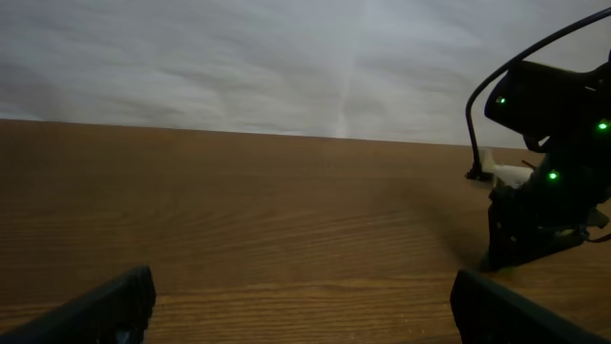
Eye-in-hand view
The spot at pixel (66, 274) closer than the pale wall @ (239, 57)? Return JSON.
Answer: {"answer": true}
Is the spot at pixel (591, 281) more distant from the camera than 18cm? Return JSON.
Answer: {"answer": true}
